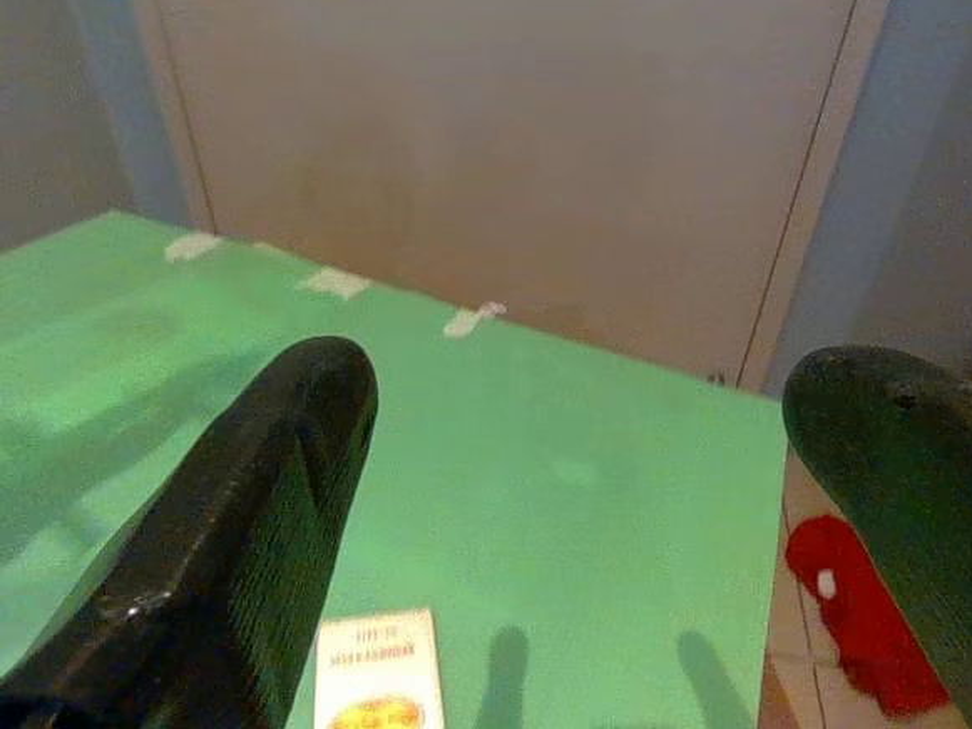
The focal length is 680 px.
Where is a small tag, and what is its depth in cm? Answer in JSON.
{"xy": [377, 662], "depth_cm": 28.6}
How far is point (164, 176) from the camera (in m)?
1.04
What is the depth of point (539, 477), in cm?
38.2
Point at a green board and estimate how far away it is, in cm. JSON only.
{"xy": [574, 499], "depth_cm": 37.1}
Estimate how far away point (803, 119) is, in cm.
82.3
